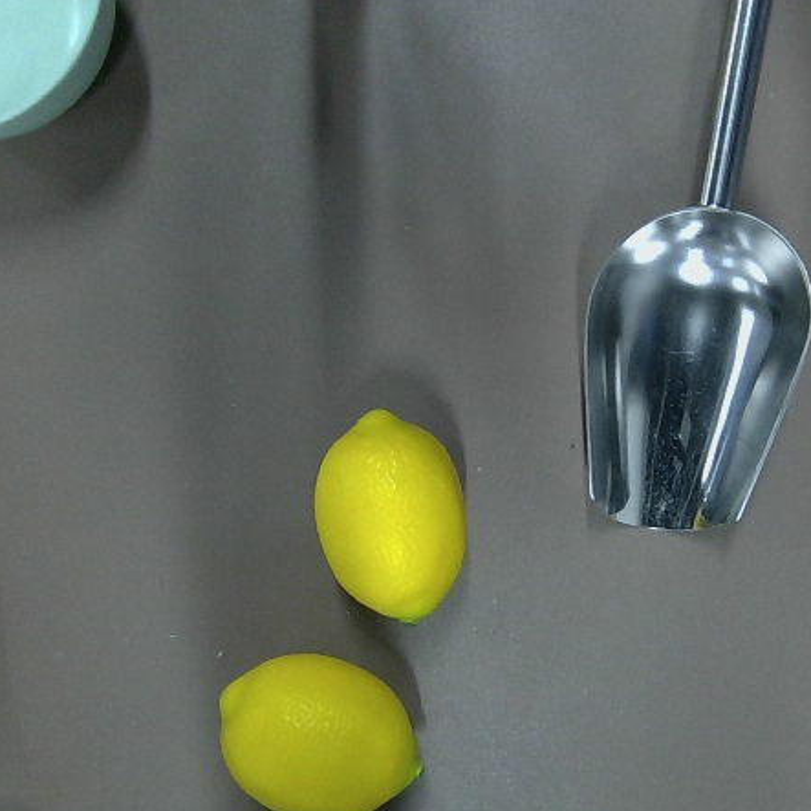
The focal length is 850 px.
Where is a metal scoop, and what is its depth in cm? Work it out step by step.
Location: (702, 306)
Edge pixels: (611, 255), (805, 269)
Apparent size = sqrt((805 - 611)^2 + (269 - 255)^2) = 195 px
True size ≈ 8.2 cm
Depth = focal length * true size / apparent size = 850 * 8.2 / 195 = 35.7 cm
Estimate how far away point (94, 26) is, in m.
0.354
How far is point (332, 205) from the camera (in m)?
0.401
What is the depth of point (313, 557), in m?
0.407
